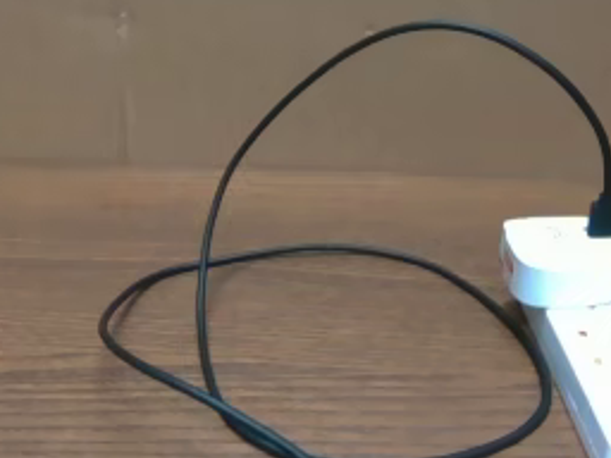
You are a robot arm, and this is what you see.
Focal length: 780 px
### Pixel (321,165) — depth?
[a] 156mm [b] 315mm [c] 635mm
[c] 635mm

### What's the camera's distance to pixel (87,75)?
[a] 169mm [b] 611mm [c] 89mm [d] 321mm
[b] 611mm

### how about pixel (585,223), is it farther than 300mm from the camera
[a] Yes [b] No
[a] Yes

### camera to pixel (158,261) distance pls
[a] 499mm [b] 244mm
[a] 499mm

